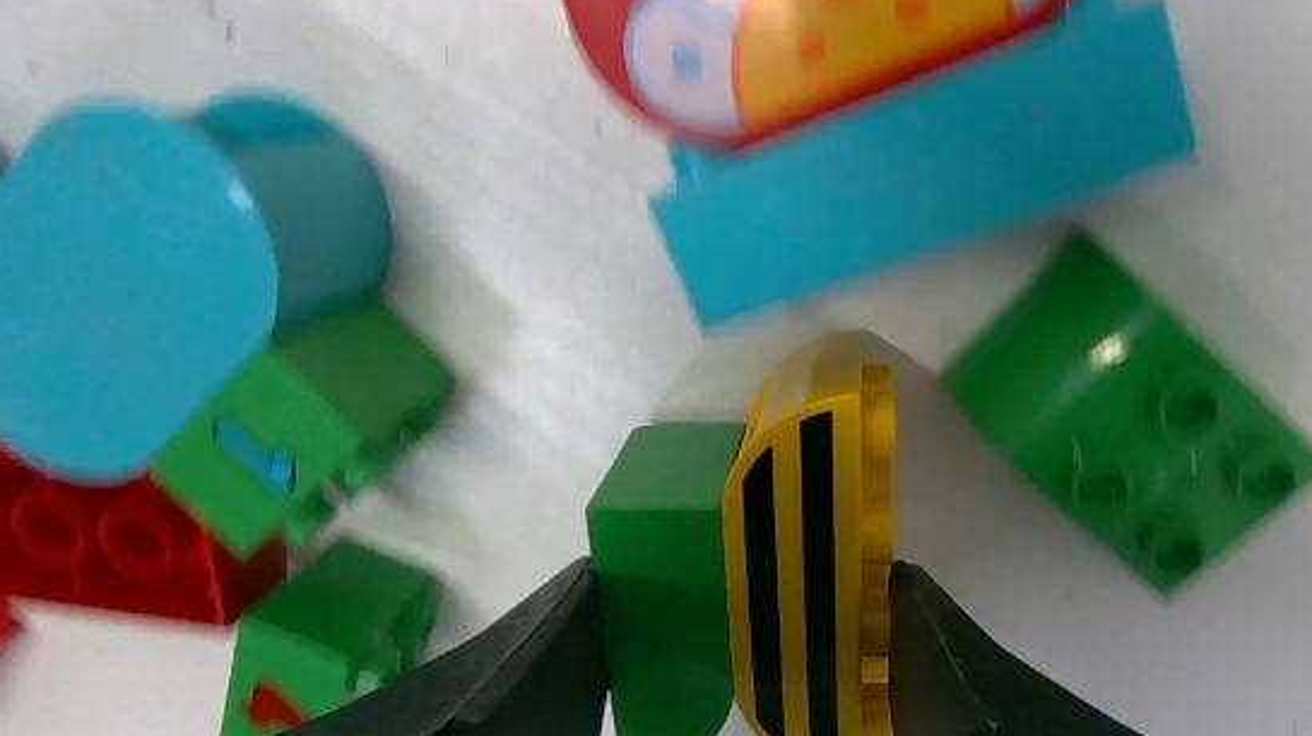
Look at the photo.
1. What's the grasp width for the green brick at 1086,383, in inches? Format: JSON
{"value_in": 1.2}
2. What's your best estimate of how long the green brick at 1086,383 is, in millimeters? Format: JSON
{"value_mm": 48}
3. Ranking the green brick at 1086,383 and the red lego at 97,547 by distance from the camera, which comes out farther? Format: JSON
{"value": "red lego"}
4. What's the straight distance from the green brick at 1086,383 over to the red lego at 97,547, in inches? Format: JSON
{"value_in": 6.5}
